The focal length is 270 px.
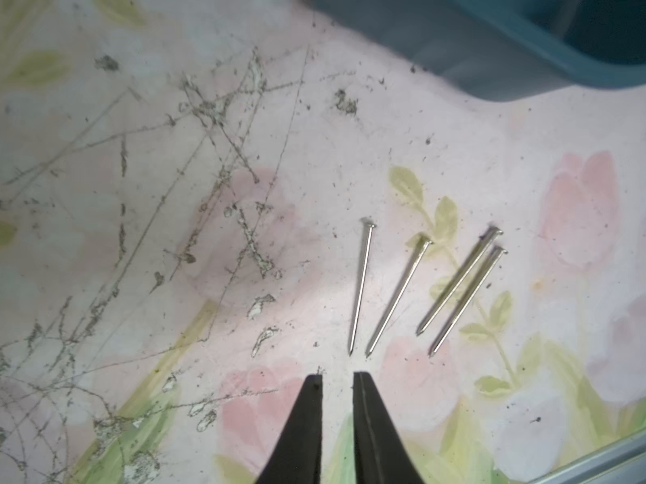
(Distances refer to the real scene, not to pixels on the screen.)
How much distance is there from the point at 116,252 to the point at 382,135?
0.484 ft

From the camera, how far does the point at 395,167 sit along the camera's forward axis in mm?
144

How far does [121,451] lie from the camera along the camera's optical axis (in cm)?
16.6

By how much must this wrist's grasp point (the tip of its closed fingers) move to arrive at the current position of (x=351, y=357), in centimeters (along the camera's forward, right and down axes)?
(6.7, 1.2, 1.5)

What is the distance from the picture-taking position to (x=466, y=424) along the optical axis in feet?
0.577

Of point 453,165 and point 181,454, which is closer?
point 453,165

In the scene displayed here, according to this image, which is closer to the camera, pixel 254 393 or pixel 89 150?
pixel 89 150

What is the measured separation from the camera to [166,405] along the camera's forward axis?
0.162 meters

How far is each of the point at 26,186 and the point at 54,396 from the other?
4.14 inches

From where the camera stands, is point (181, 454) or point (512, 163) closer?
point (512, 163)

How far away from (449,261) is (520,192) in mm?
55

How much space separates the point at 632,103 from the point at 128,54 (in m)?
0.267

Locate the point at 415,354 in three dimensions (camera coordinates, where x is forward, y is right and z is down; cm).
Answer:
(16.5, 5.7, 6.5)

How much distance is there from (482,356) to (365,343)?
7.7 cm

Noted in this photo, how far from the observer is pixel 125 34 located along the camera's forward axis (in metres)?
0.128

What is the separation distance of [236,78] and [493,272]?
0.173 m

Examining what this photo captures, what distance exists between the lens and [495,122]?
142 mm

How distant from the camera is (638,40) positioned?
9.5 cm

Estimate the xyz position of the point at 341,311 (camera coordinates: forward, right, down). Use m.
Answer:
(0.157, 0.011, 0.037)

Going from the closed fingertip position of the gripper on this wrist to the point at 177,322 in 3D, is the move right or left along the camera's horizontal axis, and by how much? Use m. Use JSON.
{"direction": "left", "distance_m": 0.085}

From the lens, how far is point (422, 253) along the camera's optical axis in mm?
149

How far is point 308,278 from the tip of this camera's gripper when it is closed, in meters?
0.066

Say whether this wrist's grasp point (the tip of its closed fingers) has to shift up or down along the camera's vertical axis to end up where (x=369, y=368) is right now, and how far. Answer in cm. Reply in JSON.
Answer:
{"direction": "down", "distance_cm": 2.3}

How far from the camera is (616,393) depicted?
178 mm

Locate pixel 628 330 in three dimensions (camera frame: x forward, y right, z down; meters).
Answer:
(0.170, 0.205, 0.056)
